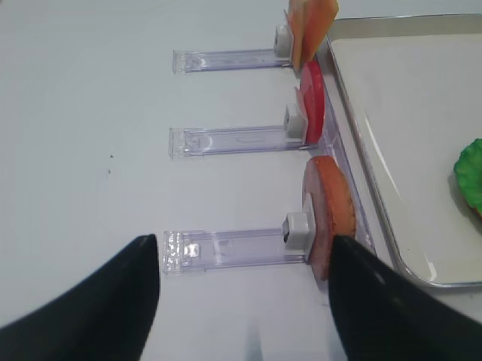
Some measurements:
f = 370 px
Question: If we only count the gripper's forward direction, how far is the tray at <409, 71> from the fingertips? (Unit: inches) Leave out the unit.
Answer: 14.2

Question: left or right for the tray at <409, 71>
Answer: right

Question: The tray at <409, 71>: how far above or below the gripper axis, as the wrist camera sees it? (Unit: inches)
Answer: up: 0.4

